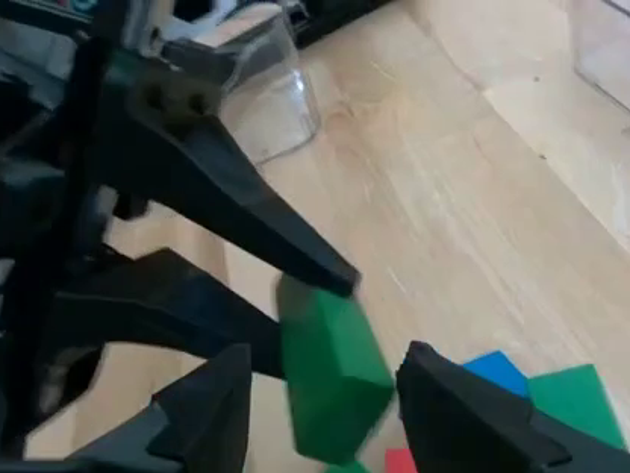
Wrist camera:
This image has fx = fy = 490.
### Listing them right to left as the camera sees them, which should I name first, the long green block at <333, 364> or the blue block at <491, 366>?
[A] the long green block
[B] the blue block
B

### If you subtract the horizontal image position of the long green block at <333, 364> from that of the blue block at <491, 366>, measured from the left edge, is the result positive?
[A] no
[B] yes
B

